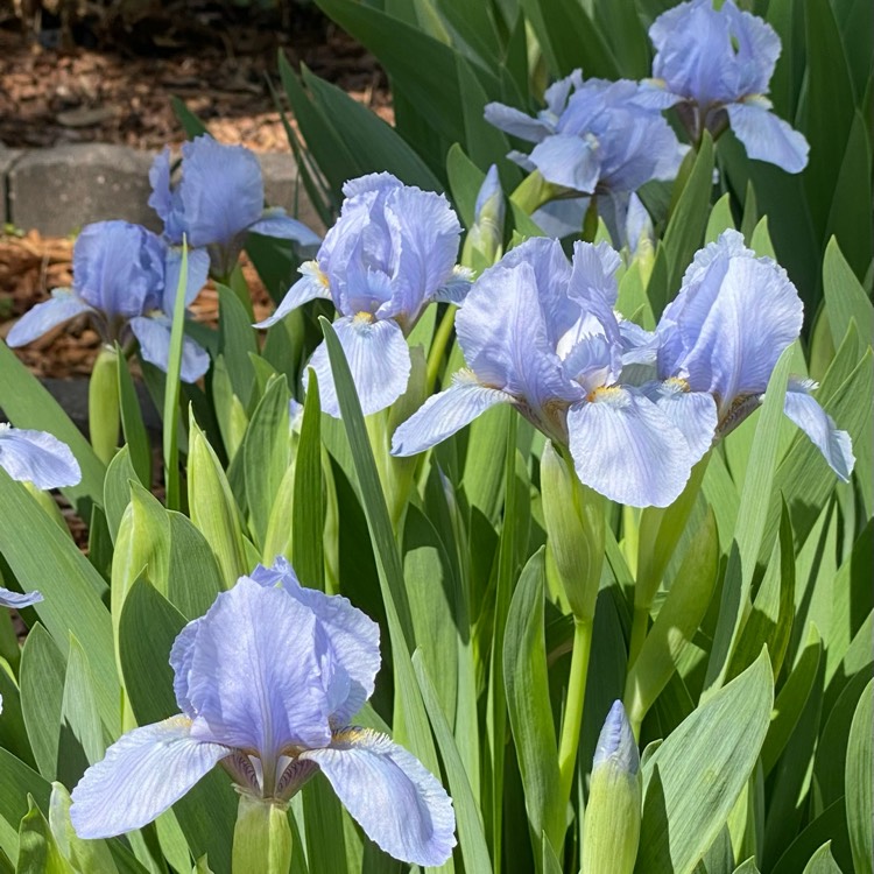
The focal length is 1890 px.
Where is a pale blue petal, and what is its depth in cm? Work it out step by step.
Position in the image: (258, 672)
Edge pixels: (244, 577), (274, 759)
Size in the image = sqrt((274 - 244)**2 + (759 - 577)**2) = 184 px
Physical size ~ 4.4 cm
Depth = focal length * physical size / size in the image = 1890 * 4.4 / 184 = 45.2 cm
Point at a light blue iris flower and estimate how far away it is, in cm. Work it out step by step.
Position in the image: (566, 375)
Edge pixels: (469, 294), (688, 478)
Size in the image = sqrt((688 - 469)**2 + (478 - 294)**2) = 286 px
Physical size ~ 7.7 cm
Depth = focal length * physical size / size in the image = 1890 * 7.7 / 286 = 50.9 cm
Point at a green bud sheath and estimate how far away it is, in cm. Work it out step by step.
Position in the image: (573, 531)
Edge pixels: (550, 443), (590, 620)
Size in the image = sqrt((590 - 550)**2 + (620 - 443)**2) = 181 px
Physical size ~ 5.0 cm
Depth = focal length * physical size / size in the image = 1890 * 5.0 / 181 = 52.2 cm
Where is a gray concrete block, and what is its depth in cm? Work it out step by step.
Position in the image: (80, 188)
Edge pixels: (8, 192), (148, 183)
Size in the image = sqrt((148 - 8)**2 + (192 - 183)**2) = 140 px
Physical size ~ 11.9 cm
Depth = focal length * physical size / size in the image = 1890 * 11.9 / 140 = 160.7 cm
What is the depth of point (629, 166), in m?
0.796
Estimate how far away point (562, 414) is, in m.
0.518
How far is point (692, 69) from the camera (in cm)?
84.0
